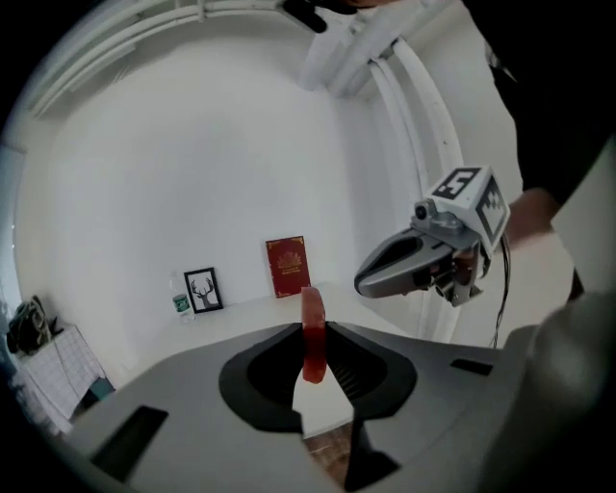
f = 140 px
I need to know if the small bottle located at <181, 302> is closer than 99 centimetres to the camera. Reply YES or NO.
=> YES
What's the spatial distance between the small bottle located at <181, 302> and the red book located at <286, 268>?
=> Measured in 3D, the distance from the small bottle located at <181, 302> to the red book located at <286, 268> is 47.8 centimetres.
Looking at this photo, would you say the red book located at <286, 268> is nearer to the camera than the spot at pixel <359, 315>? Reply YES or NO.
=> NO
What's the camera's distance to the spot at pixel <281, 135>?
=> From where the picture was taken, the spot at pixel <281, 135> is about 63.8 centimetres away.
